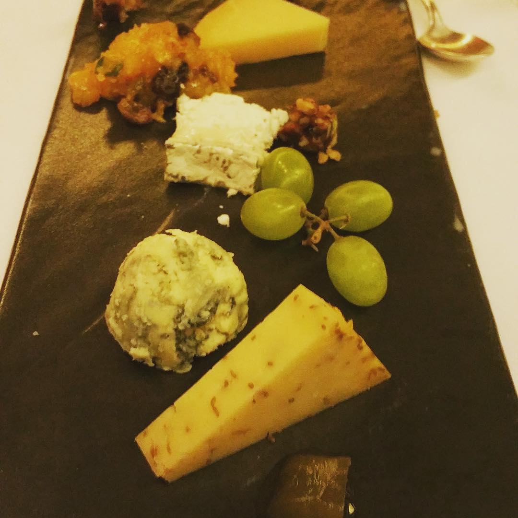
**Question:** i need the depth for the grape cluster near 335,214
Give it in cm. Number only.
**Answer:** 25.2

**Question:** Given the dark dried fruit near 169,82 and the green grape near 357,270, return the one closer to the camera.
**Answer:** green grape

**Question:** Tell me: the blue cheese ball near 176,300 or the surface at 213,28, which is nearer the camera?
**Answer:** blue cheese ball near 176,300

**Question:** Please identify which of the surface at 11,432 and the surface at 250,158 is nearest the camera.
**Answer:** surface at 11,432

**Question:** I want to know how far the yellow cheese wedge near 264,386 is from the camera. Give it in cm. Number only.
**Answer:** 21.9

**Question:** Depth to the surface at 345,194, please. Give it in cm. Number only.
**Answer:** 25.1

